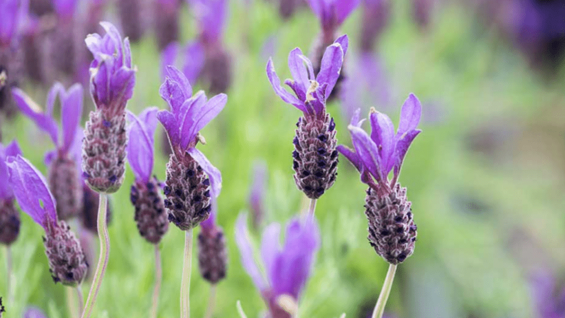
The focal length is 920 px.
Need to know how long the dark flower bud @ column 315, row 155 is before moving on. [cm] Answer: ~2.2cm
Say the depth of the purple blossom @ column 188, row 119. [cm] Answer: ~24.5cm
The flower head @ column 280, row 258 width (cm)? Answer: ~1.9cm
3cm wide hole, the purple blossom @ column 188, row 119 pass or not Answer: Yes
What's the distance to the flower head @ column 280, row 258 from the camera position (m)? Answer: ~0.238m
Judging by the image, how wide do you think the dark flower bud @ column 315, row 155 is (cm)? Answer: ~1.2cm
